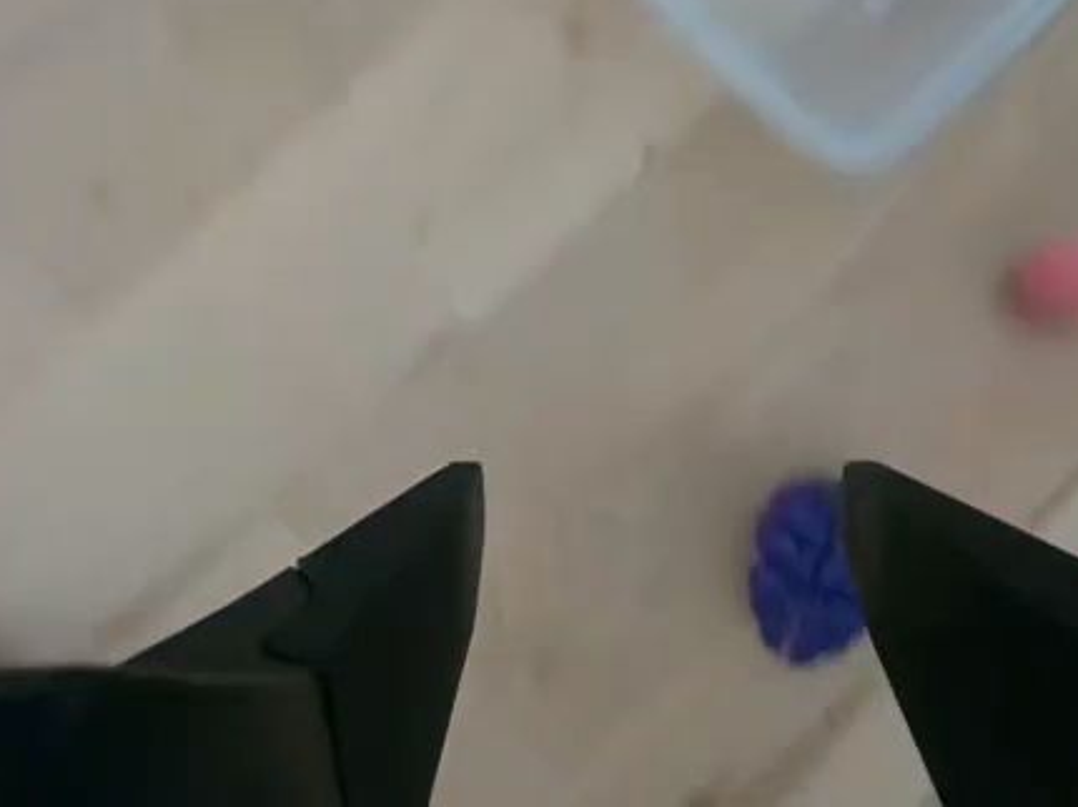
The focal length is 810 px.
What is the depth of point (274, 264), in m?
0.291
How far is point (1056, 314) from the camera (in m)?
0.285
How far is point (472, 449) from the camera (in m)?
0.290
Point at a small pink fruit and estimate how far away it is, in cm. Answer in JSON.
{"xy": [1066, 276], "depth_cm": 27.3}
